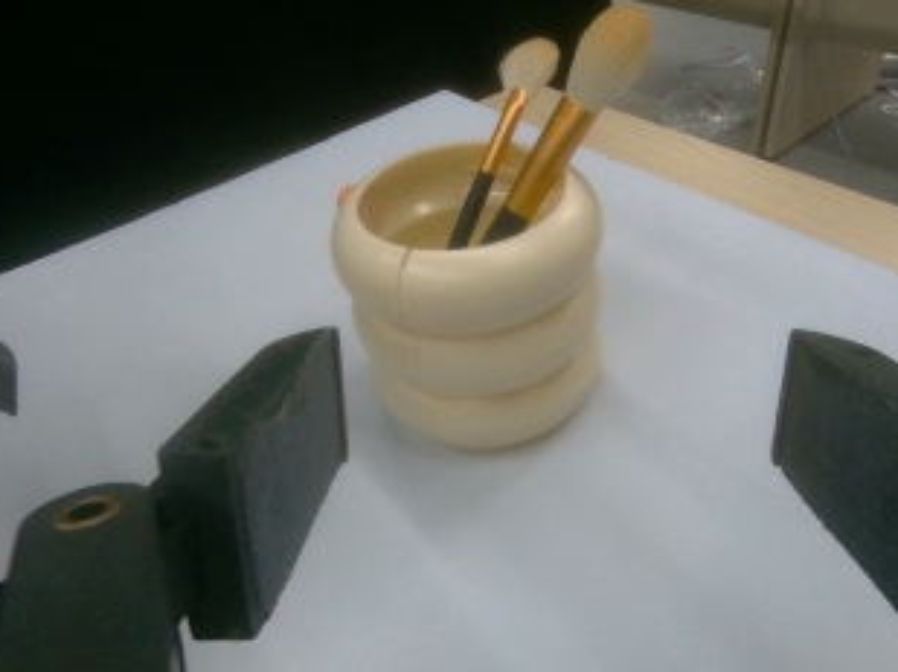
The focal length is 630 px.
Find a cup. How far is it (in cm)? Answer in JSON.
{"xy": [475, 315], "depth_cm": 21.1}
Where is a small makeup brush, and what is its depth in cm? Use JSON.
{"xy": [530, 62], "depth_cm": 24.5}
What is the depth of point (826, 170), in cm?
166.7
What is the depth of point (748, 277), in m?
0.334
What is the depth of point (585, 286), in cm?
23.9
